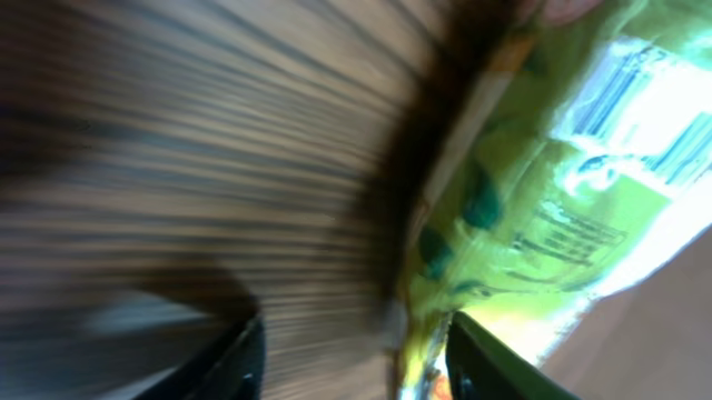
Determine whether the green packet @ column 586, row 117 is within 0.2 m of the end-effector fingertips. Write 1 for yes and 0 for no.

1

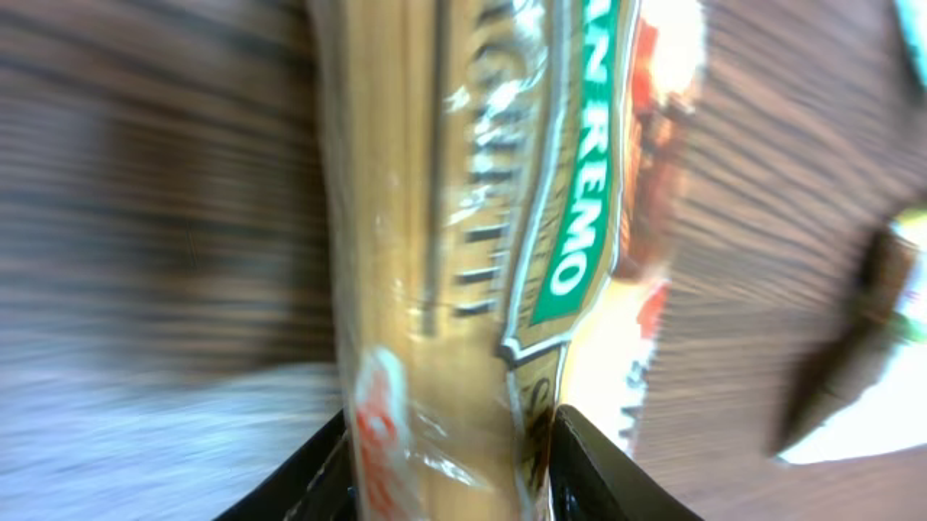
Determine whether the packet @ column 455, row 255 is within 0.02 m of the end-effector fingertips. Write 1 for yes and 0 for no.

0

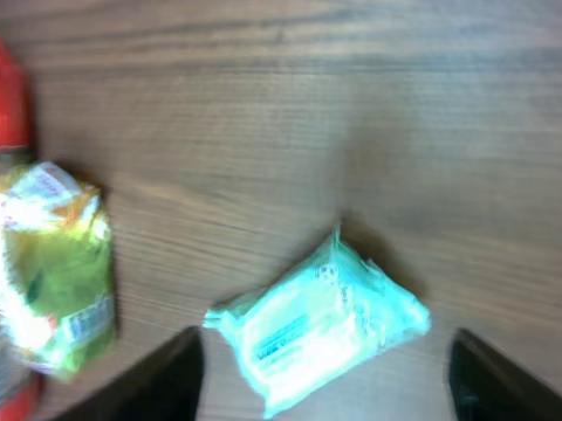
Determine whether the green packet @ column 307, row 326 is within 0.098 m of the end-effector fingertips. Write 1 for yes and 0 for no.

0

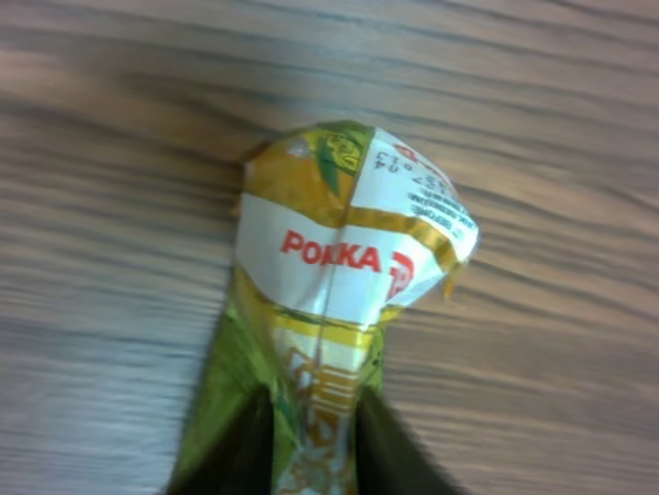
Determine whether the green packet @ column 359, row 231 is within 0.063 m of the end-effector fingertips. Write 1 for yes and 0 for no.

1

